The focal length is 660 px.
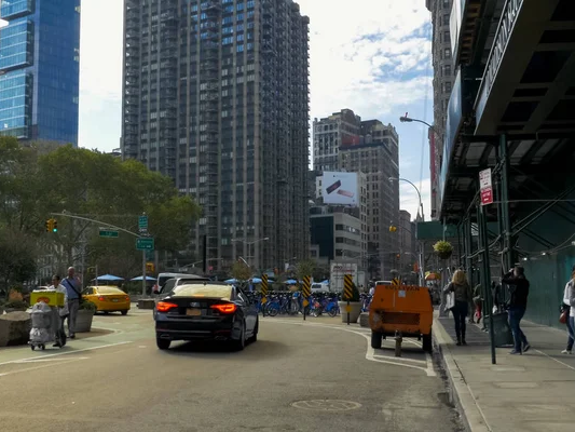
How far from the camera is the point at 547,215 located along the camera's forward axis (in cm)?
2152

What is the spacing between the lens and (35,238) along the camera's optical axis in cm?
6288

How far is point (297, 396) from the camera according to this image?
29.4 feet

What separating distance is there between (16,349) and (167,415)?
9.13 metres

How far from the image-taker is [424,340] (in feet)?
51.4

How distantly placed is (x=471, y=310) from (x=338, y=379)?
1418cm

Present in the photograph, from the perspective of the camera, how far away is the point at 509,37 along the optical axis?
9.64 m

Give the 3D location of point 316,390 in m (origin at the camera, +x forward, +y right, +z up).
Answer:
(9.56, 0.42, -2.53)

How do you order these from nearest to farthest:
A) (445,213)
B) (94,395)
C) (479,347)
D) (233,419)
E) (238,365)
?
(233,419) < (94,395) < (238,365) < (479,347) < (445,213)

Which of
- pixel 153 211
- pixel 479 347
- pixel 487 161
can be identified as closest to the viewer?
pixel 479 347

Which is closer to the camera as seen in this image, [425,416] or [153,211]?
[425,416]

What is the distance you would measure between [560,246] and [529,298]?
7018mm

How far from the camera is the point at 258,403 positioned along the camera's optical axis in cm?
839

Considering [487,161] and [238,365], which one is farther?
[487,161]

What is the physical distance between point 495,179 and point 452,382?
29.2ft

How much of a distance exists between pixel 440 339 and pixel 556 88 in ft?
25.0

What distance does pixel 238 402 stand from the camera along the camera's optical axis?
842cm

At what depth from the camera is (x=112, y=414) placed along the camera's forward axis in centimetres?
750

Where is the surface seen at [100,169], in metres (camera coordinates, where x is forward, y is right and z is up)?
(65.83, -18.68, 4.69)

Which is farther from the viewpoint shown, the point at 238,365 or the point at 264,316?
the point at 264,316

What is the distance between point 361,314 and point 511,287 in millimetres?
12207

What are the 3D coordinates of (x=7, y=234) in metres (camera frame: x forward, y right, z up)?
(52.69, -22.48, -1.52)

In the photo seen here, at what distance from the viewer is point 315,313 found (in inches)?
1349
